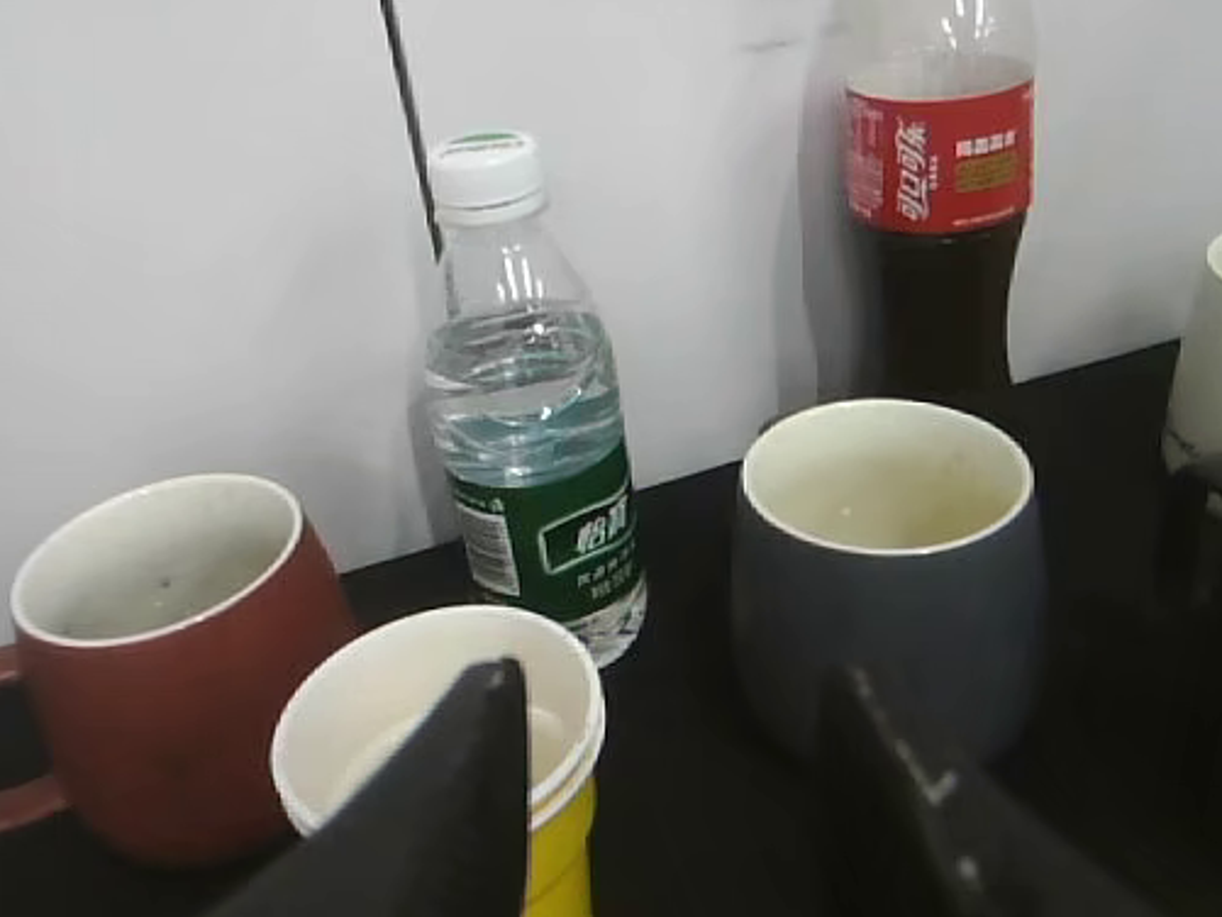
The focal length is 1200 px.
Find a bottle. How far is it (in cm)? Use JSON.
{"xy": [523, 369], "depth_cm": 33.9}
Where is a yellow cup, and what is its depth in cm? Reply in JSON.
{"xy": [364, 698], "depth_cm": 27.4}
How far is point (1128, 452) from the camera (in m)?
0.46
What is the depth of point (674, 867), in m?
0.32
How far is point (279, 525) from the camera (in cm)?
34.3
